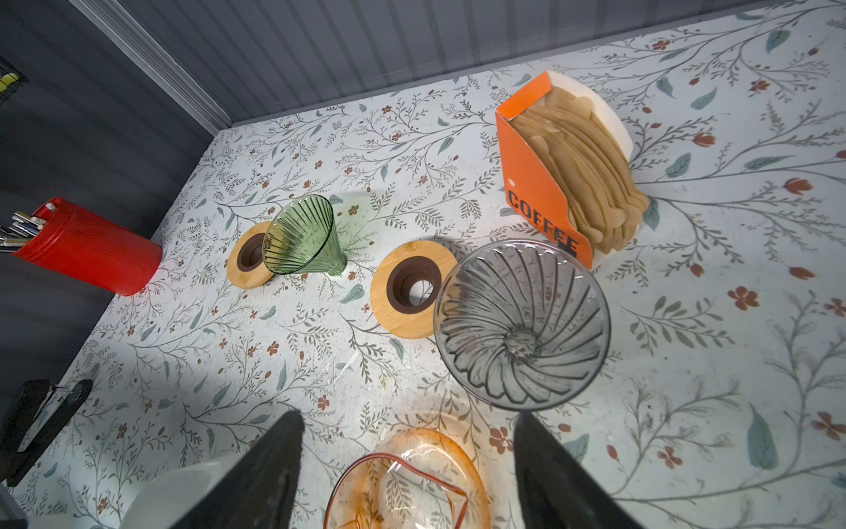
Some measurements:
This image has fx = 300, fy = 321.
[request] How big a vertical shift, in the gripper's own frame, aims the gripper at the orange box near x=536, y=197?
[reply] up by 0.014 metres
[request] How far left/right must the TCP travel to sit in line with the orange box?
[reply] right by 0.117 metres
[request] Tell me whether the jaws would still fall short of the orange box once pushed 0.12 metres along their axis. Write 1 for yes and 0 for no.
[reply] 1
